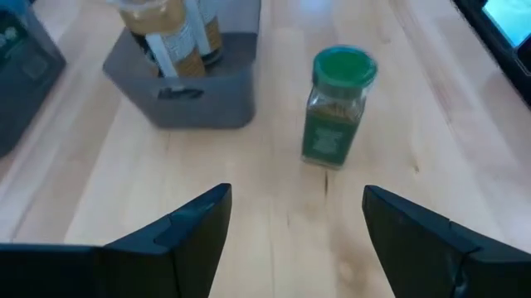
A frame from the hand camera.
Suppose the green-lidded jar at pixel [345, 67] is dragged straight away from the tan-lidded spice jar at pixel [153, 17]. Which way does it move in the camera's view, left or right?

Right.

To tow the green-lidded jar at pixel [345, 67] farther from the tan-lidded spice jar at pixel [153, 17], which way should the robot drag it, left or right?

Right.

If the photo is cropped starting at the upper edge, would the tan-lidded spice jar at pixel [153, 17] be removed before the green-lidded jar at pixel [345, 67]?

Yes.

